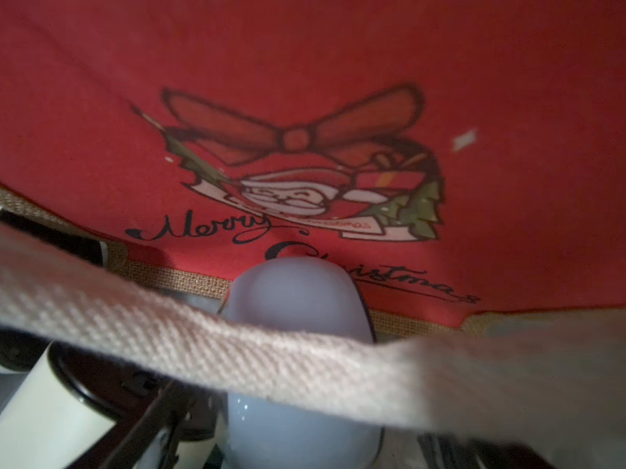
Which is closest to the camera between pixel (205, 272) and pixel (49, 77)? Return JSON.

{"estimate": "pixel (49, 77)"}

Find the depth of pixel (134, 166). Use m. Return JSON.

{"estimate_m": 0.093}

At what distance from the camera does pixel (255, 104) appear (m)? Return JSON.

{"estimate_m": 0.060}

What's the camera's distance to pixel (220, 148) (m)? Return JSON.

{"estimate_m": 0.075}

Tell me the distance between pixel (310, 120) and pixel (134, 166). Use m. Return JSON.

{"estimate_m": 0.072}

